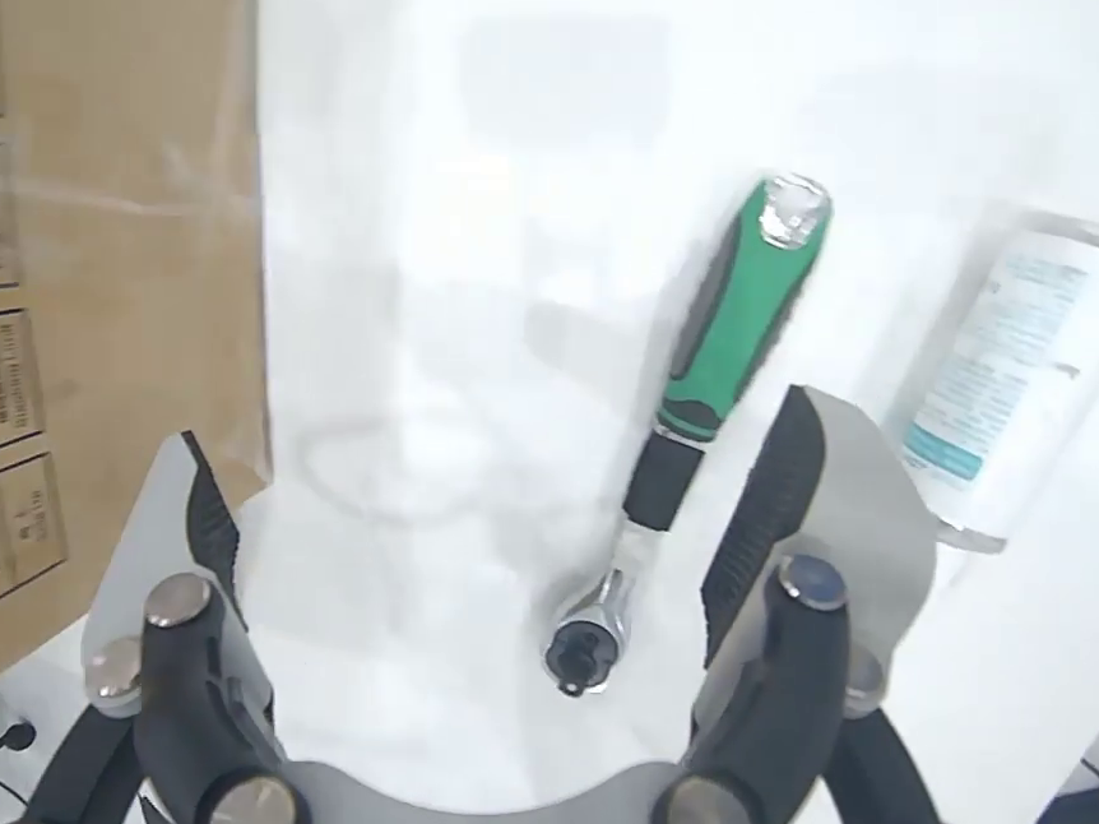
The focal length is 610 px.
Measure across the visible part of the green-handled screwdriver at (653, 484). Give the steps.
Physical size ~ 20.2 cm
Endpoints: (557, 680), (804, 178)
Size in the image = sqrt((804 - 557)**2 + (680 - 178)**2) = 559 px
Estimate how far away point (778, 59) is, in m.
0.19
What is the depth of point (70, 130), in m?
0.15
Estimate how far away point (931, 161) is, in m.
0.18
